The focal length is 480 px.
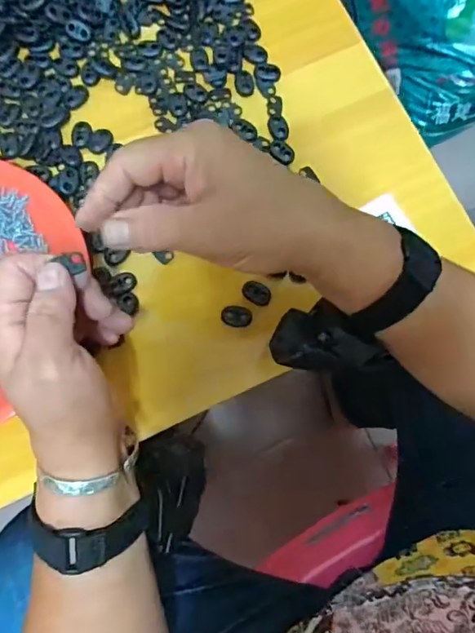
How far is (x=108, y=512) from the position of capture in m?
0.26

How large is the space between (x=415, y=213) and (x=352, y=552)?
1.167ft

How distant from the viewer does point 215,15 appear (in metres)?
0.39

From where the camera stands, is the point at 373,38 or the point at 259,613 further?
the point at 373,38

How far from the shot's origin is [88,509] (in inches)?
9.99

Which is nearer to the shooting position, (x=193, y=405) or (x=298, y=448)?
(x=193, y=405)

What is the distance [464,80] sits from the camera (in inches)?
31.22

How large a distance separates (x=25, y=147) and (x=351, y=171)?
257mm

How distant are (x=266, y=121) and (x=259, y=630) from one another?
0.41 m

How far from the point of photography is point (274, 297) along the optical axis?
0.35 meters

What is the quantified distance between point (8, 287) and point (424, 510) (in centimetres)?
39.3

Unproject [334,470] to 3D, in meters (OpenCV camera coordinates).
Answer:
(0.136, 0.217, 0.676)

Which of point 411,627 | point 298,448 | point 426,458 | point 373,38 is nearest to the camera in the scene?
point 411,627

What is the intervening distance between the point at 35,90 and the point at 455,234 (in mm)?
347

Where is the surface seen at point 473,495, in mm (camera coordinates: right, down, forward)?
(202, 153, 409)

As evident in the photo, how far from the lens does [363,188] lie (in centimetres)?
39.1

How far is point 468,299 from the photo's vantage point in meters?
0.29

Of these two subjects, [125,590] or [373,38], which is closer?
[125,590]

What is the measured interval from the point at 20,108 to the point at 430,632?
0.43m

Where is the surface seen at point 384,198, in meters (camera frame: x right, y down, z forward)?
(0.114, -0.091, 0.370)

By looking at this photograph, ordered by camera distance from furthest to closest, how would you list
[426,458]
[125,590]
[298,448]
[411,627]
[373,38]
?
[373,38], [298,448], [426,458], [125,590], [411,627]

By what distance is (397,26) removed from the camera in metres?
0.78

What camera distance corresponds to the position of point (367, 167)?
39.0 cm
